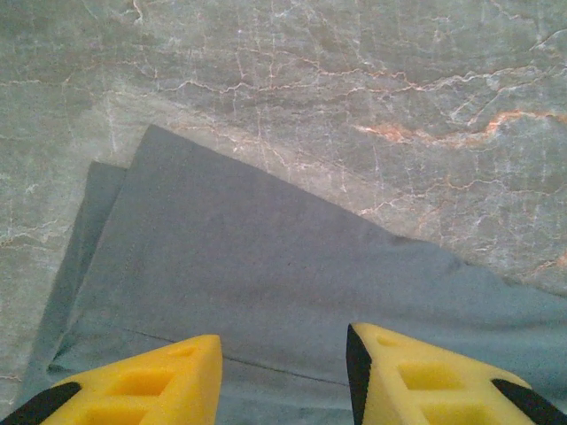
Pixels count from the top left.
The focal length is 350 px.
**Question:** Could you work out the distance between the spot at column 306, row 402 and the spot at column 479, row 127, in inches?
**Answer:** about 8.0 inches

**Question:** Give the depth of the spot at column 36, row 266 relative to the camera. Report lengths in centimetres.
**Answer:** about 16.6 centimetres

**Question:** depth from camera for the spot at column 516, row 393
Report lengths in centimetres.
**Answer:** about 5.9 centimetres

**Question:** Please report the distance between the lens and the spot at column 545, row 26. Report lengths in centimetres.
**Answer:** about 23.2 centimetres

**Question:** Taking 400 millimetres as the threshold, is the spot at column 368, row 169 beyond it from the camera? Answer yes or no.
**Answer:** no

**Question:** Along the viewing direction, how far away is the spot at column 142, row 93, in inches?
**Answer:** about 6.8 inches

